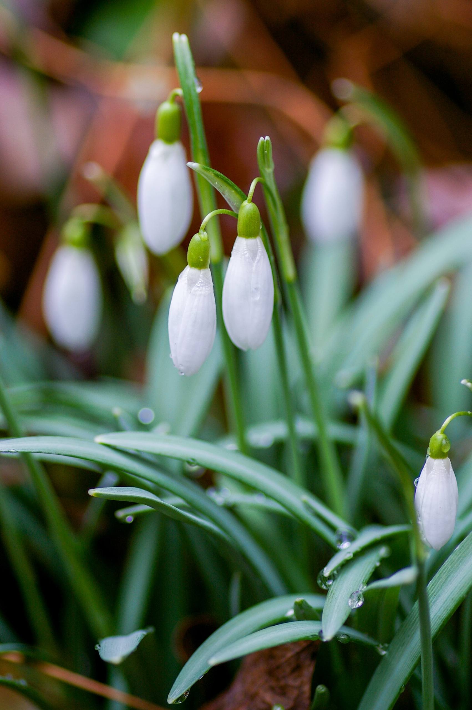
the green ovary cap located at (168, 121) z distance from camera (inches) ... 5
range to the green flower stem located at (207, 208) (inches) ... 5
